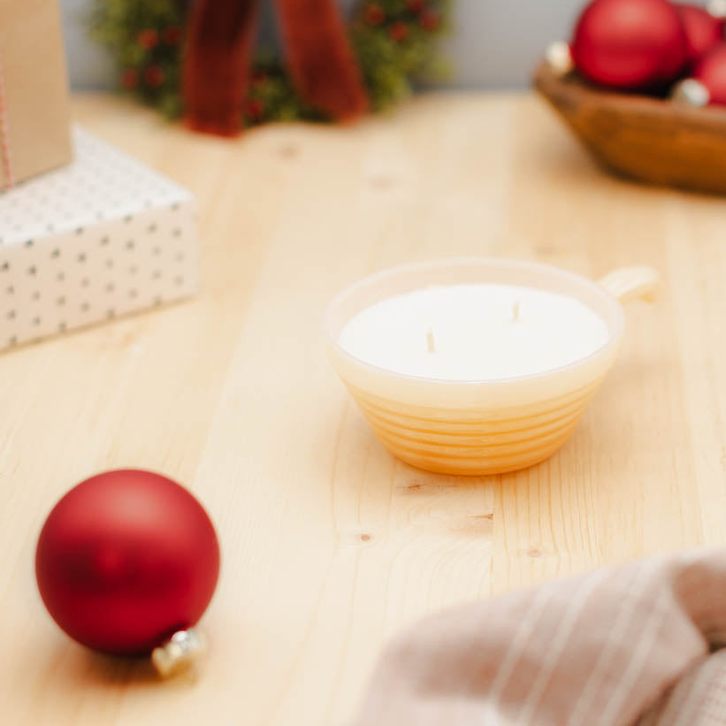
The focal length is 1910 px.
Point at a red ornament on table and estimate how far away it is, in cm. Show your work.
Pixel: (129, 563)
Opposite edges: (95, 476), (169, 670)
Span in pixels = sqrt((169 - 95)^2 + (670 - 476)^2) = 208 px
Physical span ≈ 7.5 cm
Depth = focal length * physical span / span in pixels = 1910 * 7.5 / 208 = 68.9 cm
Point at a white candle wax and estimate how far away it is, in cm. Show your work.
Pixel: (474, 332)
Opposite edges: (338, 336), (607, 329)
Span in pixels = sqrt((607 - 338)^2 + (336 - 329)^2) = 269 px
Physical span ≈ 11.1 cm
Depth = focal length * physical span / span in pixels = 1910 * 11.1 / 269 = 78.8 cm
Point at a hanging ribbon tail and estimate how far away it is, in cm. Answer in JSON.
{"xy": [310, 13], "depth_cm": 110.8}
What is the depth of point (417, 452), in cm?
78.2
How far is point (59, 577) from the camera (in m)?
0.687
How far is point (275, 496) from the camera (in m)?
0.784
